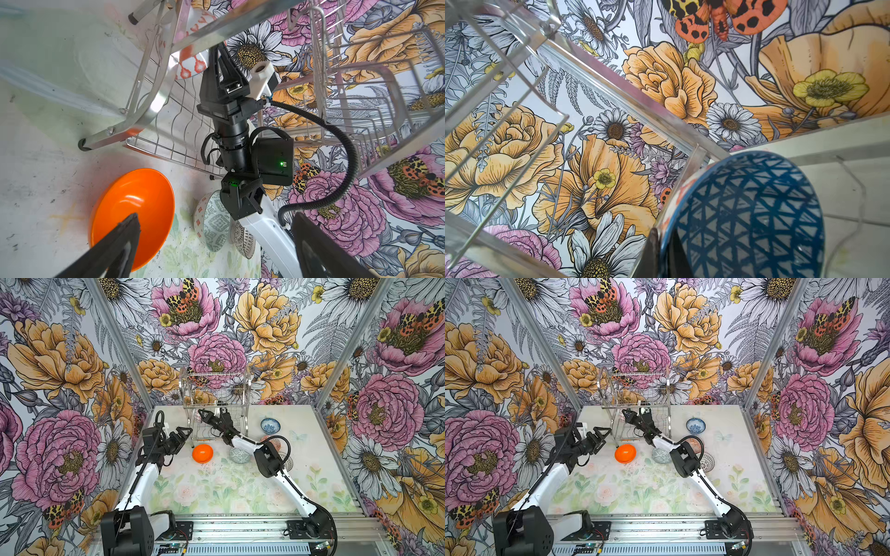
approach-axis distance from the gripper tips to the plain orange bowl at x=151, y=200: 118 mm
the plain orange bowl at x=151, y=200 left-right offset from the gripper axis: left 102 mm
